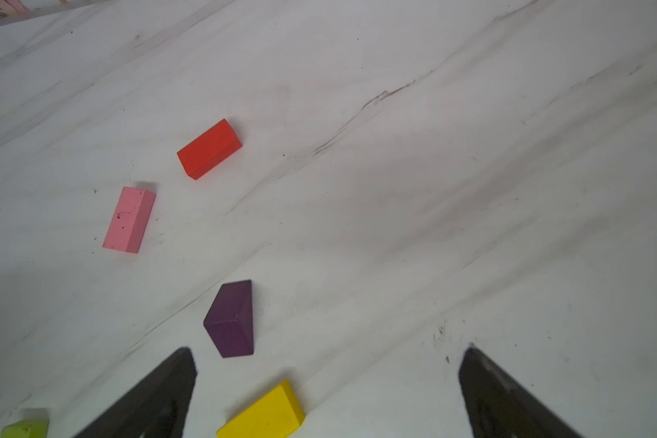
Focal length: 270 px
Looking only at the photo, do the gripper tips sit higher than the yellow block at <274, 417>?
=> Yes
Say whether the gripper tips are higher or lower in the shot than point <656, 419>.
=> Higher
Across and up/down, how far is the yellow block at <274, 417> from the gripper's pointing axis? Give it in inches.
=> Left: 1.4 inches, down: 5.3 inches
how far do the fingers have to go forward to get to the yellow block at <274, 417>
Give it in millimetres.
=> ~54 millimetres
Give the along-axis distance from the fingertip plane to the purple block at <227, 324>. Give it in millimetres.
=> ~91 millimetres
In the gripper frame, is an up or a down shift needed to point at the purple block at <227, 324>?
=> Down
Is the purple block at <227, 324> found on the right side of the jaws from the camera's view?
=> No
